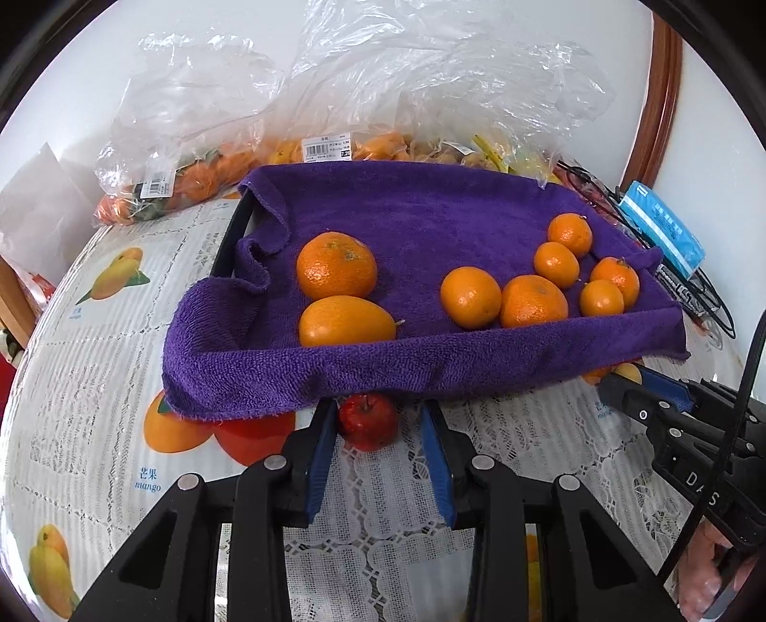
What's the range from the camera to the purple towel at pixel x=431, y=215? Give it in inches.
9 inches, roughly.
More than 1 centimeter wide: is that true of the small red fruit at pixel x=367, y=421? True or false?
True
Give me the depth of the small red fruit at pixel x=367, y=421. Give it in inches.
4 inches, roughly.
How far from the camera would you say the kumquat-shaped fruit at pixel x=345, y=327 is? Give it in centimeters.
Approximately 12 centimeters.
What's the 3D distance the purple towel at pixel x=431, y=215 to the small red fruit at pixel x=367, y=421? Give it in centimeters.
That's roughly 19 centimeters.
